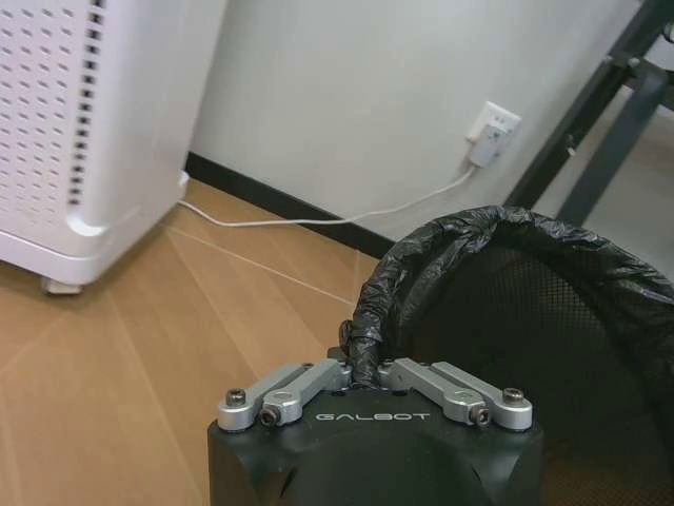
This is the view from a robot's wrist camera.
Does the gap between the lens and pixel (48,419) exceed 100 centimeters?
nope

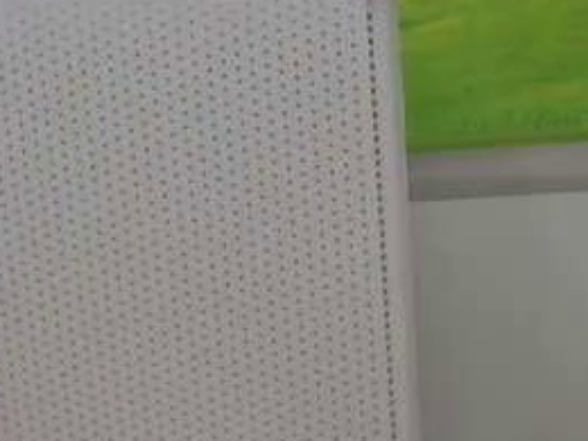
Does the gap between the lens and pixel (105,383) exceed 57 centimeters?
yep

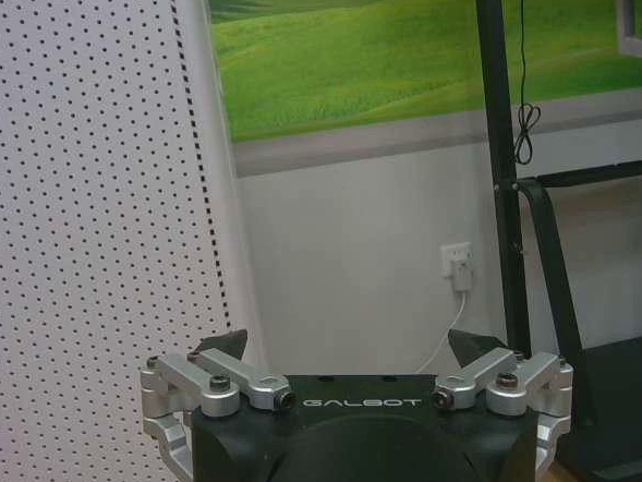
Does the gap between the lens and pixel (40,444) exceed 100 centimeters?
nope

